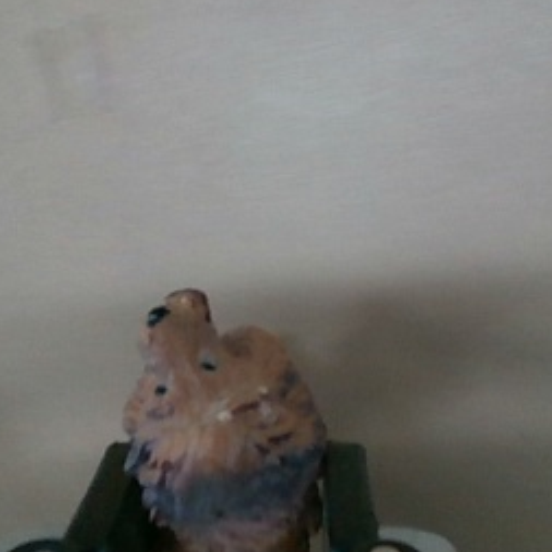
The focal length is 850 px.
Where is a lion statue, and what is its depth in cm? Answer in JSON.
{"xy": [219, 439], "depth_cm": 12.5}
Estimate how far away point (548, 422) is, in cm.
23.3
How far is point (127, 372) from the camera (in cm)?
24.5
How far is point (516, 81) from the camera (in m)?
0.234
